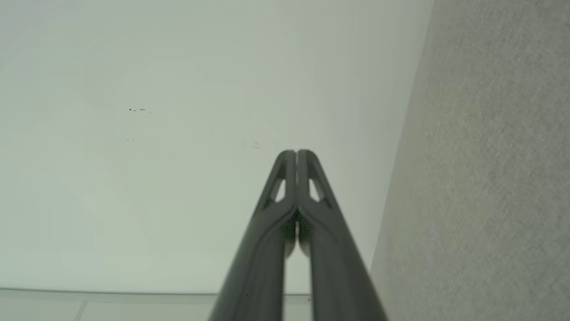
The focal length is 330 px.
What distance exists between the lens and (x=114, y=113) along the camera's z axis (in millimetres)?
650

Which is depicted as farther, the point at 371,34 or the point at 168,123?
the point at 168,123

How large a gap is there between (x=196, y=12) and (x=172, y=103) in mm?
179

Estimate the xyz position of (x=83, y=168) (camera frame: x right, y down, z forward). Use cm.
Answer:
(-43.5, 1.6, 70.9)

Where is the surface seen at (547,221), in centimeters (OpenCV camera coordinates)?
(14.5, 3.4, 17.4)

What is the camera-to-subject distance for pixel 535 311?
0.185 metres

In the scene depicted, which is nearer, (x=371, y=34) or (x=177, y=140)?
(x=371, y=34)

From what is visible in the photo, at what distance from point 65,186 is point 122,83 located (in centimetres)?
29.9

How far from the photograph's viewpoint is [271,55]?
1.958ft

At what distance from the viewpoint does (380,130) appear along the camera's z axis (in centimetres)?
65.1

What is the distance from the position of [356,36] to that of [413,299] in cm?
43.1

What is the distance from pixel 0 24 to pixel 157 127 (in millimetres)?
307

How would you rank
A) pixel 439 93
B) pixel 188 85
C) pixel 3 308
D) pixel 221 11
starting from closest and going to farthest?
pixel 439 93 → pixel 221 11 → pixel 188 85 → pixel 3 308

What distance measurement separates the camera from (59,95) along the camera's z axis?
2.019ft

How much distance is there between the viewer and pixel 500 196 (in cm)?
21.2

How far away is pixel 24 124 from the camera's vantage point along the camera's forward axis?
25.54 inches

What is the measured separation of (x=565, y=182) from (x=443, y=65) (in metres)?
0.169

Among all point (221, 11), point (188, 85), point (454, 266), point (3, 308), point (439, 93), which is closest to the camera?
point (454, 266)

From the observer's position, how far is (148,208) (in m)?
0.766

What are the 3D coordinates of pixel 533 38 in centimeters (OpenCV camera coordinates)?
(14.4, -7.1, 17.7)

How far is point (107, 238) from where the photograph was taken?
82.6 centimetres

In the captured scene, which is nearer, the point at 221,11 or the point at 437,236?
the point at 437,236

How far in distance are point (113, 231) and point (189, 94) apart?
1.405 feet
